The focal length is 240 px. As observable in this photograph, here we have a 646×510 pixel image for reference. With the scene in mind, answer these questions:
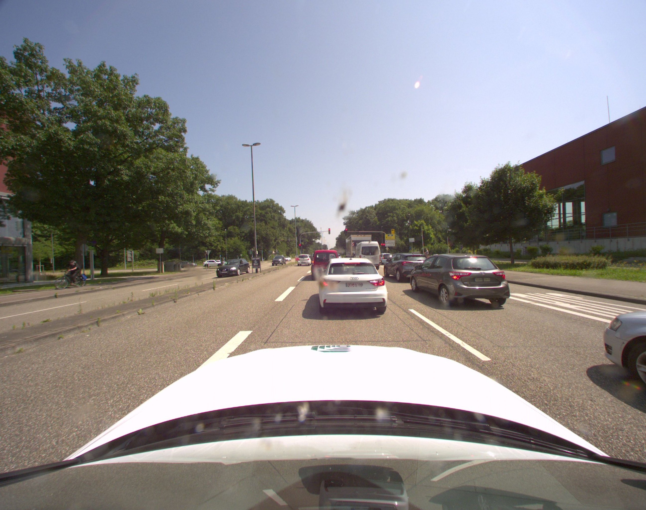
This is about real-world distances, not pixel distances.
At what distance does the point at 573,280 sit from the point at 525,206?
29.6 ft

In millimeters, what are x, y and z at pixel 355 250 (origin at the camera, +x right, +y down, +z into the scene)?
(3044, -286, 26209)

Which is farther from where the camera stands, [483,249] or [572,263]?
[483,249]

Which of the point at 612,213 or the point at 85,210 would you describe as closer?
the point at 85,210

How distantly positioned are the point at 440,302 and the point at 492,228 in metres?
15.9

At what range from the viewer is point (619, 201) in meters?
21.2

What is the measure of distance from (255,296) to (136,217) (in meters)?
18.9

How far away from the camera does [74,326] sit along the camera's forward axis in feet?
15.7

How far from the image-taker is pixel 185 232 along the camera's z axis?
33.7 m

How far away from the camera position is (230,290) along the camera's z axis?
10.5 m

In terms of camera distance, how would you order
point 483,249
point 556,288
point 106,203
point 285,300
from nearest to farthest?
point 285,300
point 556,288
point 106,203
point 483,249

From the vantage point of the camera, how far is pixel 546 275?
1280 cm

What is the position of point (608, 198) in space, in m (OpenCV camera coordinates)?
(25.72, -4.99, 22.12)

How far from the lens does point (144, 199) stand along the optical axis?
18.8 m

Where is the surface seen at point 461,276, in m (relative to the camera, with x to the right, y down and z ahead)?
(3.67, 0.61, 6.62)

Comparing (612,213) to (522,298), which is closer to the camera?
(522,298)

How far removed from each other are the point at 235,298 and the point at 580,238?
3115cm

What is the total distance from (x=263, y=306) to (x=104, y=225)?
1897 centimetres

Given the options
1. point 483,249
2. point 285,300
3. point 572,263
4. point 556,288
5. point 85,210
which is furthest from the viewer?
point 483,249

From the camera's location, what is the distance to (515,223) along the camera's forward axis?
18.6 meters

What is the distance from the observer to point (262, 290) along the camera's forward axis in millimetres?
10326

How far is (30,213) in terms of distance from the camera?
16.1m

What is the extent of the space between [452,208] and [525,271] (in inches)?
460
